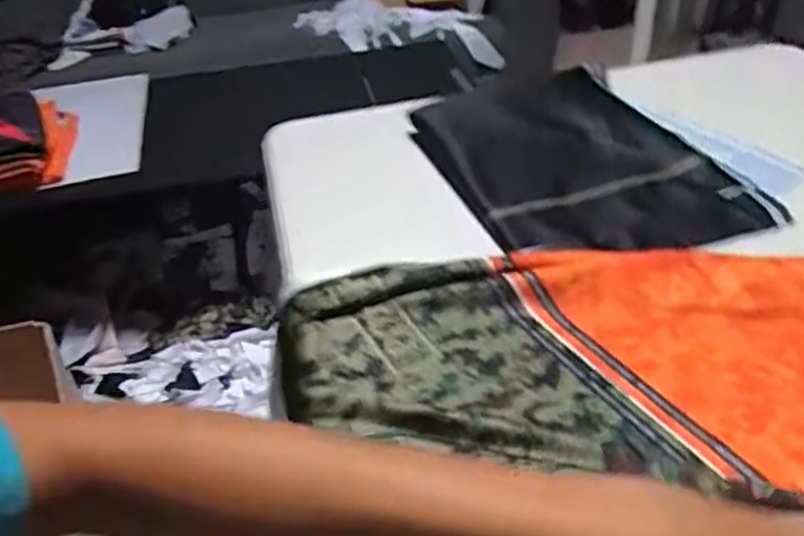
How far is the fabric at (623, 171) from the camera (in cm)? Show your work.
Opposite edges: (411, 113), (788, 221)
True size ≈ 32.7 cm
Size in the image = √((788 − 411)² + (221 − 113)²) = 392 px
Focal length ≈ 700 px
Depth = focal length × true size / size in the image = 700 × 32.7 / 392 = 58.4 cm
